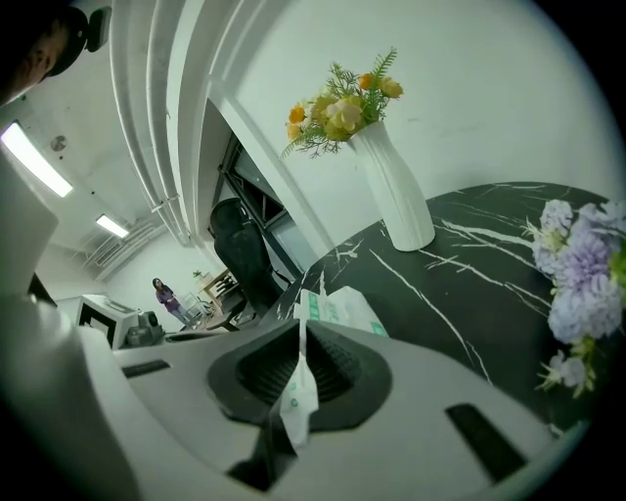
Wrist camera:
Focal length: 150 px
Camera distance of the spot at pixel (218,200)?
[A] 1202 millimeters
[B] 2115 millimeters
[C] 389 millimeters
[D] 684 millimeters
B
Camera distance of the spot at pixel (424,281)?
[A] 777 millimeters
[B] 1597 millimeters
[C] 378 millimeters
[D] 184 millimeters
D
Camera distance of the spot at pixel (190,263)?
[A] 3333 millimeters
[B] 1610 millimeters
A
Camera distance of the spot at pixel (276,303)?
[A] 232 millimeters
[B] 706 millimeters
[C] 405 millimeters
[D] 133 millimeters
C
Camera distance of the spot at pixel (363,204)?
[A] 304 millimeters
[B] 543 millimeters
B
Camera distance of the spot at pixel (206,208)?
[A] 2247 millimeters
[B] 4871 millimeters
A
